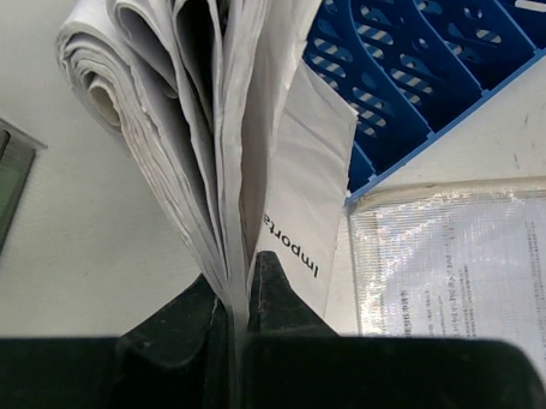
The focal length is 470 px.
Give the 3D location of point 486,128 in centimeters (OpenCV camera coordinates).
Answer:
(20.8, -7.4, 46.0)

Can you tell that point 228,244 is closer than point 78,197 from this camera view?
Yes

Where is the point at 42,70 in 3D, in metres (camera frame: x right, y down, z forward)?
(-0.222, -0.129, 0.447)

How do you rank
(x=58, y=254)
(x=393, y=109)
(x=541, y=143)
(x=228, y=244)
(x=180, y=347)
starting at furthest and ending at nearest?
(x=541, y=143) → (x=58, y=254) → (x=393, y=109) → (x=228, y=244) → (x=180, y=347)

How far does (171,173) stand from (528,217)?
431mm

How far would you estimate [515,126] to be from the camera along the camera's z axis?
462mm

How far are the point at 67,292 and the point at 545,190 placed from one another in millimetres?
455

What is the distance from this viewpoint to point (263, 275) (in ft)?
0.385

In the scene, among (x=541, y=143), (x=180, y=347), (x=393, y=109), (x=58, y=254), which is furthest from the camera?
(x=541, y=143)

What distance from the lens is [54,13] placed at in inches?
17.98

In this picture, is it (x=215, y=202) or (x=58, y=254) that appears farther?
(x=58, y=254)

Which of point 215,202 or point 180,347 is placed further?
point 215,202

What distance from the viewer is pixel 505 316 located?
431 millimetres

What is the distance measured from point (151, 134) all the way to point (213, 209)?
22mm

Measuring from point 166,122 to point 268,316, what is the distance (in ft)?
0.159

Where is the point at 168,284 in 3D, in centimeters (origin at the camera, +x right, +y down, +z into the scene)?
(-9.4, 7.3, 42.4)

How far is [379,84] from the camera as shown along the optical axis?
0.347 metres

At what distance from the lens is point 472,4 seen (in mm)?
364

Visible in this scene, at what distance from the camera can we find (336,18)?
13.46 inches

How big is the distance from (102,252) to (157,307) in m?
0.071

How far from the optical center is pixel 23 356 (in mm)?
33

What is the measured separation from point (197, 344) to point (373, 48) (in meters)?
0.386

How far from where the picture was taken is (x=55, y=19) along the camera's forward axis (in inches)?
17.95
